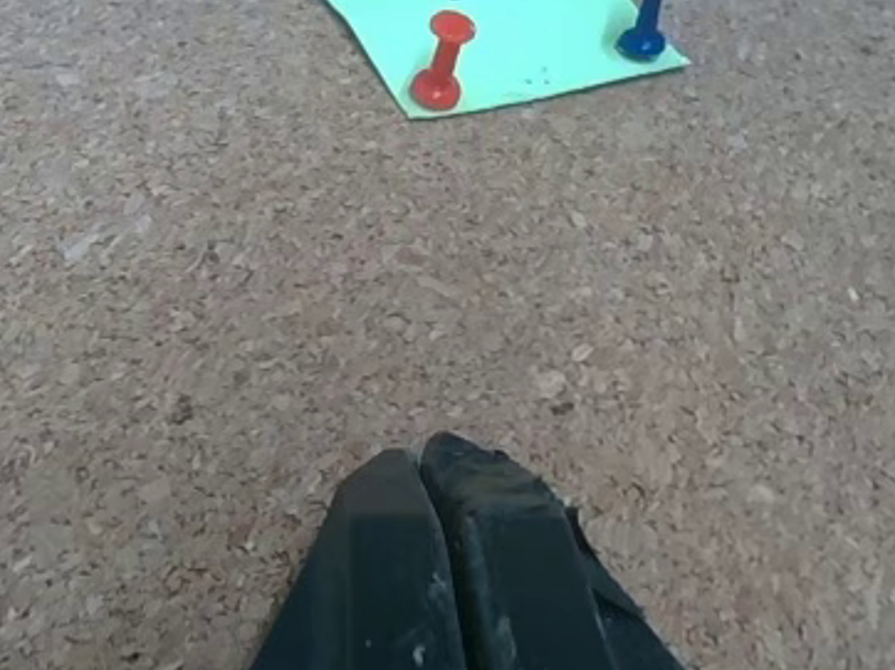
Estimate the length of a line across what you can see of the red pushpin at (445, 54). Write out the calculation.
Physical size ~ 1.4 cm
Edges: (430, 107), (459, 12)
Size in the image = sqrt((459 - 430)**2 + (107 - 12)**2) = 99 px
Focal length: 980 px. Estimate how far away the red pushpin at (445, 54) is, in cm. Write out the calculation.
Distance = focal length * physical size / size in the image = 980 * 1.4 / 99 = 13.9 cm
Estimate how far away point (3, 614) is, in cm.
9.5
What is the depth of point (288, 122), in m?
0.144
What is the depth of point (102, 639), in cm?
9.4
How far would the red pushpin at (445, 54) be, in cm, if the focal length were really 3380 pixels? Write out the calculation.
Distance = focal length * physical size / size in the image = 3380 * 1.4 / 99 = 47.8 cm
